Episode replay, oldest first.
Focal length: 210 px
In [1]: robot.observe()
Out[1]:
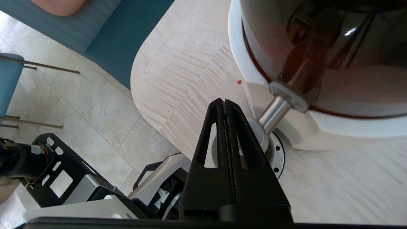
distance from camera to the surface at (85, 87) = 157.0 cm
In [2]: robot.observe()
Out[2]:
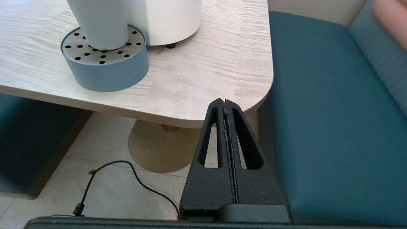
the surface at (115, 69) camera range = 28.8 cm
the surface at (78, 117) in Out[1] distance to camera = 153.4 cm
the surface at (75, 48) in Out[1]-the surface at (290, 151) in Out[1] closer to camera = The surface at (290, 151) in Out[1]
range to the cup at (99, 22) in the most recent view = 26.5 cm
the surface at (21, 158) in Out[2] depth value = 73.0 cm
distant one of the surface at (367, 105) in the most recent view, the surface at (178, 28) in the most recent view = The surface at (367, 105) in the most recent view
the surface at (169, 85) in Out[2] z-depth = 33.1 cm
